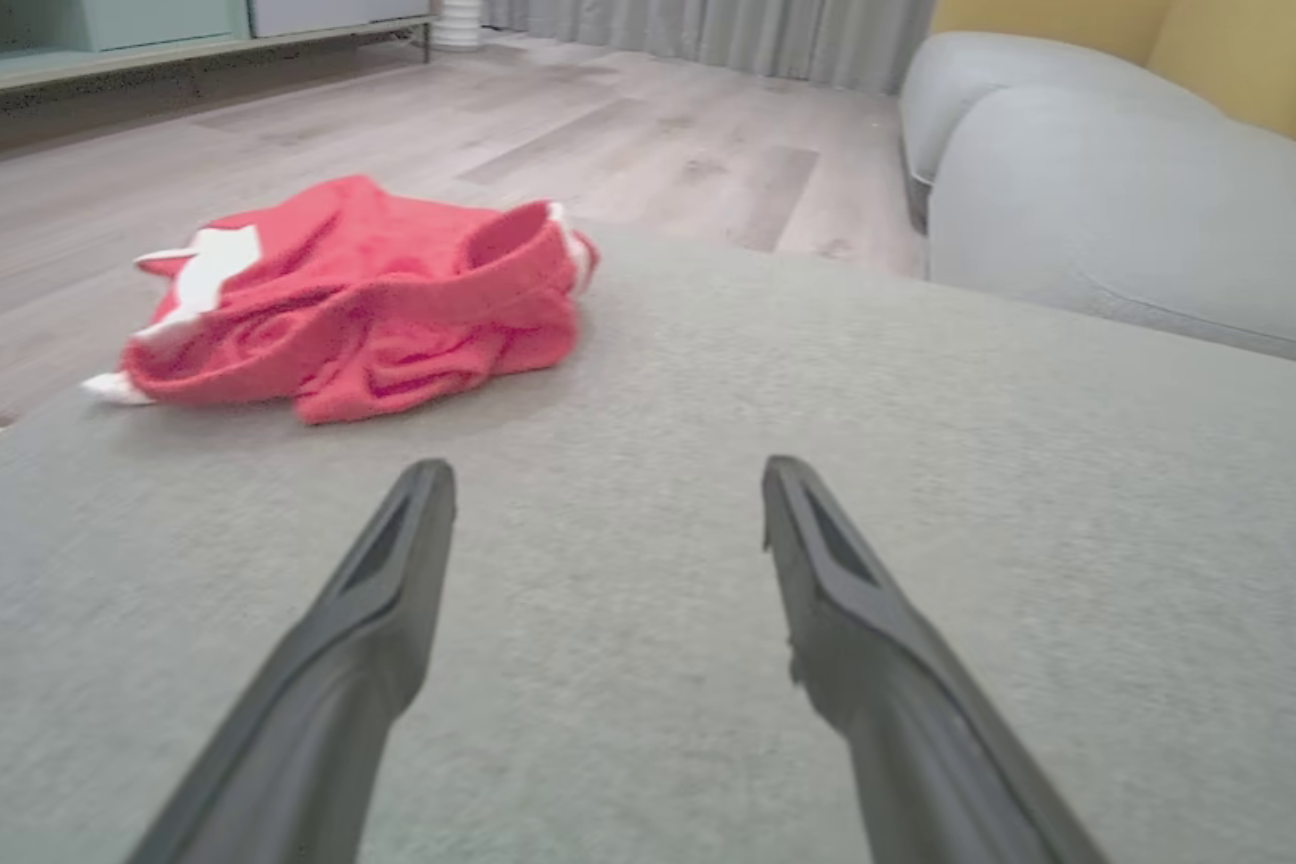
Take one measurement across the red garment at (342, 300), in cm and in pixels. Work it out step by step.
True span ≈ 15.5 cm
Opposite edges: (172, 281), (577, 328)
Span in the image = √((577 − 172)² + (328 − 281)²) = 408 px
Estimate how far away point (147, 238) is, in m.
1.272
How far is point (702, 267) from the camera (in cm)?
42.2
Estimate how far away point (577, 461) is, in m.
0.258
